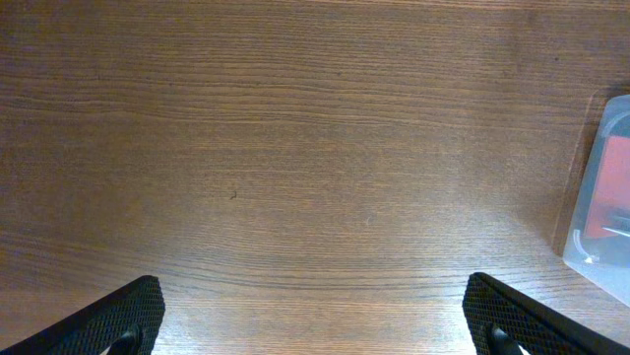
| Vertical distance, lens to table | 29.9 centimetres |
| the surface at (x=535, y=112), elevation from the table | 0.0 centimetres |
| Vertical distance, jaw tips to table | 21.0 centimetres |
